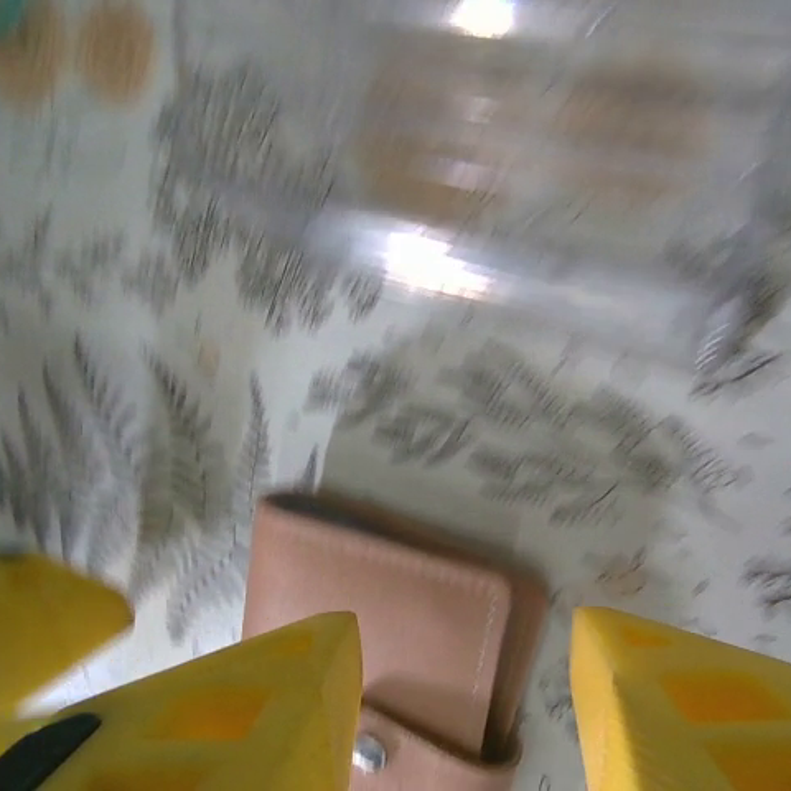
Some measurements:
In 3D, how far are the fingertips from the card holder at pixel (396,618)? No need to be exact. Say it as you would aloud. Sixty-four millimetres
